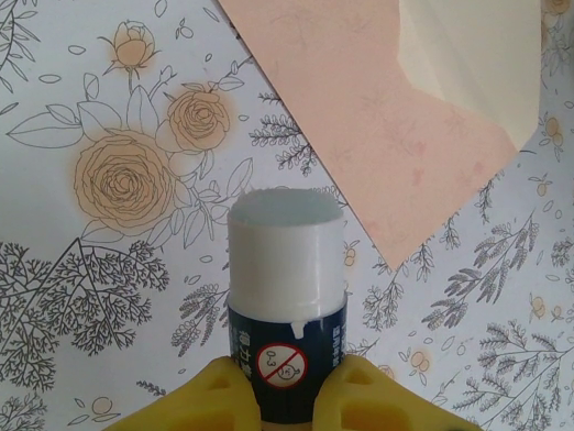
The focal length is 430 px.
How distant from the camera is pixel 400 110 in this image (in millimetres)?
229

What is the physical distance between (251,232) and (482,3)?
9.90 inches

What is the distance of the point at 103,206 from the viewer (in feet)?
0.559

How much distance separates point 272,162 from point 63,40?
0.321ft

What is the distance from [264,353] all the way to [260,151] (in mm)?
131

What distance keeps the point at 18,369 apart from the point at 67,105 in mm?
103

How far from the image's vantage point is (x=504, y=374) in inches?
10.25

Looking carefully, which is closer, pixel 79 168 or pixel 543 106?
pixel 79 168

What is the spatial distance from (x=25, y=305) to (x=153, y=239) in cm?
5.3

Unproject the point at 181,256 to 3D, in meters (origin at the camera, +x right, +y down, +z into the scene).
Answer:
(-0.045, 0.018, 0.182)

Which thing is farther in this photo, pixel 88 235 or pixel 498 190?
pixel 498 190

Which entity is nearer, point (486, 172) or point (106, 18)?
point (106, 18)

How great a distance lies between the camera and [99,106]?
0.560 feet

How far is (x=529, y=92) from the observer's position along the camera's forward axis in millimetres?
269

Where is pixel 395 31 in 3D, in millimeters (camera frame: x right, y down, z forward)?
(57, -96, 227)

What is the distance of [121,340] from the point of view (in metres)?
0.171

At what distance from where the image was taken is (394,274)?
228mm

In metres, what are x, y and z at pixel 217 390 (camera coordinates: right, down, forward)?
(-0.013, 0.032, 0.077)

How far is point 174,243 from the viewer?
181 millimetres

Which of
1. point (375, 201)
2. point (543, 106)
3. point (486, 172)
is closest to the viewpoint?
point (375, 201)

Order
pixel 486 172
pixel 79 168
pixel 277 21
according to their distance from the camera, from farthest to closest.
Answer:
pixel 486 172, pixel 277 21, pixel 79 168

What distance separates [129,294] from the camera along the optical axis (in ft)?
0.568

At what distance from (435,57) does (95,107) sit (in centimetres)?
17.8
